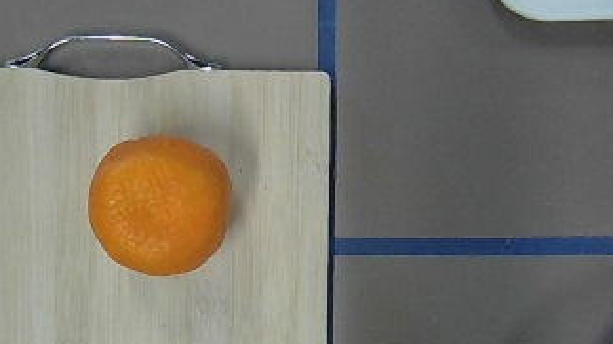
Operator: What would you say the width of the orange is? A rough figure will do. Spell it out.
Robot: seven centimetres
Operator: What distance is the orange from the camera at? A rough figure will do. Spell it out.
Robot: forty-one centimetres
